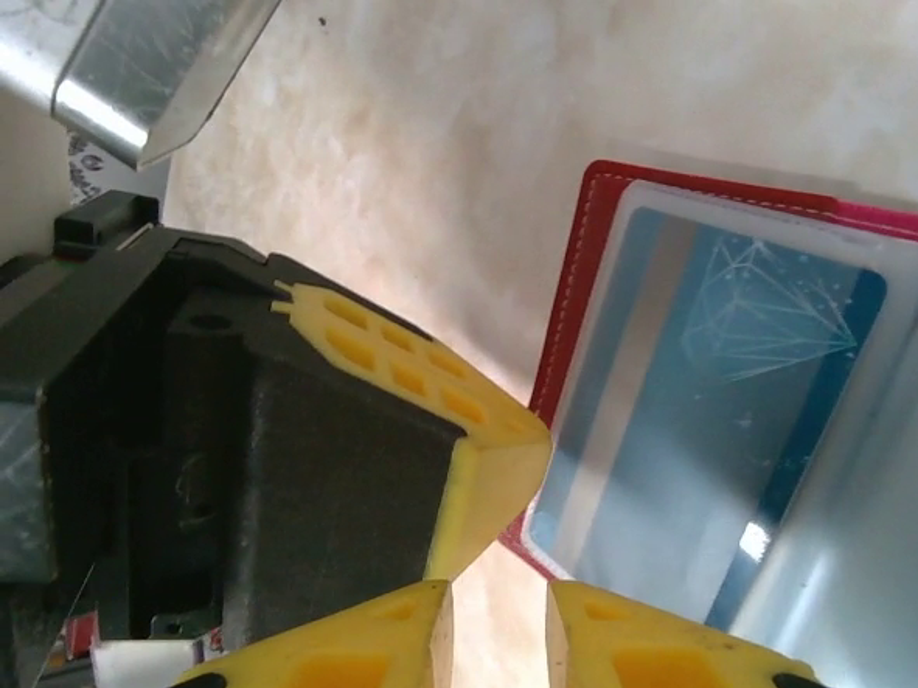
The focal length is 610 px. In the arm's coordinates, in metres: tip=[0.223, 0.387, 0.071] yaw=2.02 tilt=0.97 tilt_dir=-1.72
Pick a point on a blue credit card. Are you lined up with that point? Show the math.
Blue credit card: at (730, 334)
Going straight down, the gripper lands at: (684, 556)
Error right in the picture ≈ 0.012 m
Error up in the picture ≈ 0.044 m
Picture right, in the arm's axes = (cos(yaw), sin(yaw)) = (cos(2.02), sin(2.02)) = (-0.434, 0.901)
Picture up, in the arm's axes = (-sin(yaw), cos(yaw)) = (-0.901, -0.434)
Move = error right · picture right + error up · picture up = 0.012 · (-0.434, 0.901) + 0.044 · (-0.901, -0.434) = (-0.045, -0.008) m
Goal = tip + move = (0.223, 0.387) + (-0.045, -0.008) = (0.178, 0.379) m
Distance to move = √((-0.045)² + (-0.008)²) = 0.046 m
Lined up (within 0.02 m)? 0.046 ≥ 0.02, so no
